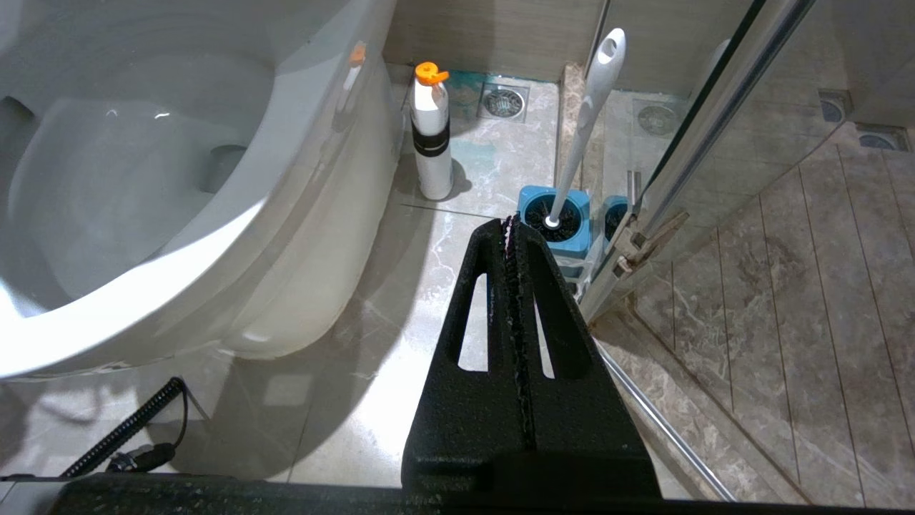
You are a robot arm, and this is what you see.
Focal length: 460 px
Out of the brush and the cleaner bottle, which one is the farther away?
the cleaner bottle
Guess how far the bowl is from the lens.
55.3 cm
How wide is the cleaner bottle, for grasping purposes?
5.7 cm
